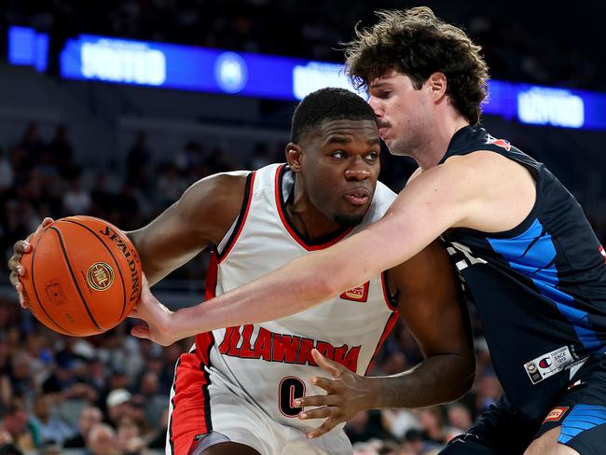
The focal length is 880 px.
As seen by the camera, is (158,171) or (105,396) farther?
(158,171)

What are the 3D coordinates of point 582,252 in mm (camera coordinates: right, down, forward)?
(934, 83, 2934)

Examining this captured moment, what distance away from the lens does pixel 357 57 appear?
3.51 m

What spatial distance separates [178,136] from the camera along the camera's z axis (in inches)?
588

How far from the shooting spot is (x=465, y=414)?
8633 mm

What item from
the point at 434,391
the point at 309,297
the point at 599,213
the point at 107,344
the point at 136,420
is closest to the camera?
the point at 309,297

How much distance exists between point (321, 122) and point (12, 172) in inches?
359

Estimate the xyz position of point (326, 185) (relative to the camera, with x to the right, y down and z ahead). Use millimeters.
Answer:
(88, -157, 3248)

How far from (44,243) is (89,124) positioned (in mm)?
11834

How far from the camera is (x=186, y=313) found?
8.99 feet

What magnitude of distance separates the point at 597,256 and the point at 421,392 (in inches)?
30.9

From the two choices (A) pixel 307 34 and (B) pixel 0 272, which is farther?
(A) pixel 307 34

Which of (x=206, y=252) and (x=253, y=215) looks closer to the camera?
(x=253, y=215)

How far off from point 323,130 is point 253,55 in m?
10.4

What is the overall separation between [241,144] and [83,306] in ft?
41.9

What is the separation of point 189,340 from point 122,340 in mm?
756

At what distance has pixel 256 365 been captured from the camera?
11.2 feet

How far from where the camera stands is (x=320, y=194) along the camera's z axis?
3293 millimetres

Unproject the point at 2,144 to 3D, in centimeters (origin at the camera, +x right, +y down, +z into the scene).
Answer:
(-468, -128, 1364)

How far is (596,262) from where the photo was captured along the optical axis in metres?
2.96

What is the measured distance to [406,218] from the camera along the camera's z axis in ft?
8.70

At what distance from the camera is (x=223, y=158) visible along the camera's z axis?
46.2ft

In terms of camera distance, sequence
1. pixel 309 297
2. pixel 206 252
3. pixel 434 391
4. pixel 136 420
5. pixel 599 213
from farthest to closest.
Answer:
pixel 599 213 > pixel 206 252 > pixel 136 420 > pixel 434 391 > pixel 309 297
